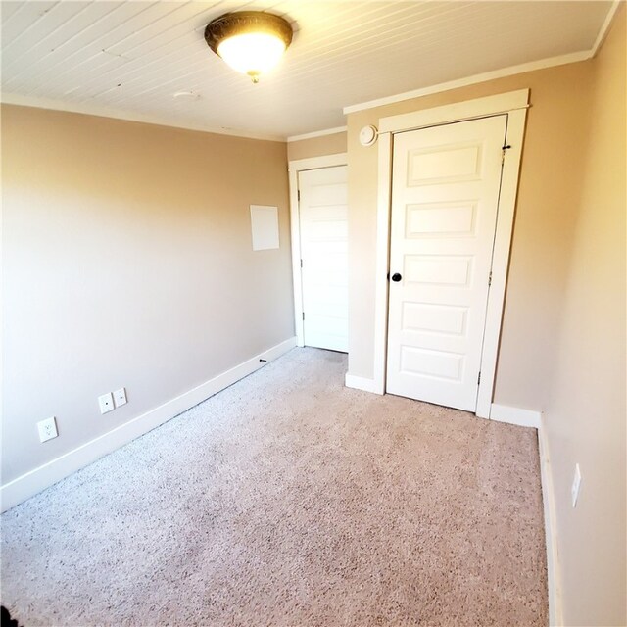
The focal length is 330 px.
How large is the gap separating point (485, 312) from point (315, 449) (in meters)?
1.47

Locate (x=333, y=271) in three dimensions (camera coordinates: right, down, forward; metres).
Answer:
(0.21, -0.44, 3.53)

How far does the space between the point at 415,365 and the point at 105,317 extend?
224 centimetres

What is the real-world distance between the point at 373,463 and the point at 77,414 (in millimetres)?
1860

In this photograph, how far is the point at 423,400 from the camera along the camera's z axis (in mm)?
2664

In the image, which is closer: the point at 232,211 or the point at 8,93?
the point at 8,93

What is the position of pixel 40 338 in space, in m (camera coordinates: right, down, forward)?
(-1.54, 0.14, 1.88)

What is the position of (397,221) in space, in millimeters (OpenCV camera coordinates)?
(611, -668, 2428)

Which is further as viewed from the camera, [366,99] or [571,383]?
[366,99]

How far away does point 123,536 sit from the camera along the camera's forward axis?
161 cm

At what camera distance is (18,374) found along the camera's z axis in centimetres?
181

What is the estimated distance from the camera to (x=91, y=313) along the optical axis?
209 cm

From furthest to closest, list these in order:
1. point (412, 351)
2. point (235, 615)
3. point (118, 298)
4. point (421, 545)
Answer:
point (412, 351) > point (118, 298) > point (421, 545) > point (235, 615)

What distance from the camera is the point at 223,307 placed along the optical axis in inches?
117

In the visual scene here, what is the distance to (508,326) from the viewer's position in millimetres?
2225

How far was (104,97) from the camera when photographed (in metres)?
1.91

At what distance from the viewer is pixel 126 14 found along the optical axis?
1.19m

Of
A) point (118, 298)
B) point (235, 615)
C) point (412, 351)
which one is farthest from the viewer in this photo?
point (412, 351)

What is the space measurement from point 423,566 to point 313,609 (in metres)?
0.49

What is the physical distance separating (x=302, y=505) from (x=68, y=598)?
40.5 inches

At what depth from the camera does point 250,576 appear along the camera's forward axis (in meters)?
1.40

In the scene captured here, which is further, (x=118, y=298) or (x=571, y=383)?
(x=118, y=298)

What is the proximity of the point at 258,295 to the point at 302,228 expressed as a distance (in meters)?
0.88
